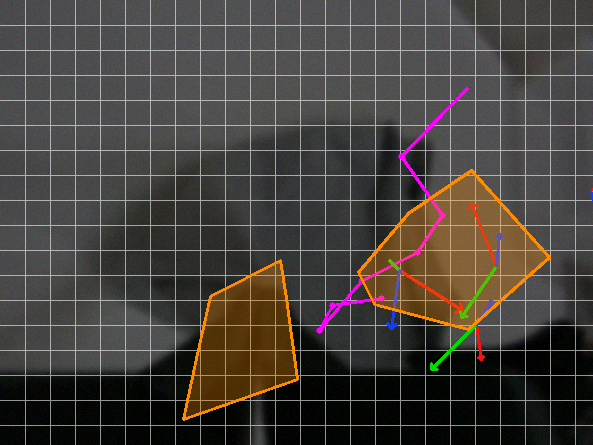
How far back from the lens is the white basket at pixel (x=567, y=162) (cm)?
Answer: 66.3
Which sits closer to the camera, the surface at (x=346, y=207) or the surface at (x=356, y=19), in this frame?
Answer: surface at (x=346, y=207)
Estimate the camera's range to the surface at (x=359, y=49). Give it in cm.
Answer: 47.2
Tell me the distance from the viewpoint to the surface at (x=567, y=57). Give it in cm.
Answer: 71.8
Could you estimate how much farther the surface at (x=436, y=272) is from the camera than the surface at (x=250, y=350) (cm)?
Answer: 34.7
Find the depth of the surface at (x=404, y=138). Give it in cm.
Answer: 50.2
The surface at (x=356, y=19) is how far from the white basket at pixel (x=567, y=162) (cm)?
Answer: 40.2
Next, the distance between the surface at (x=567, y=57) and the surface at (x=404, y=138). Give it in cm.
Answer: 40.6
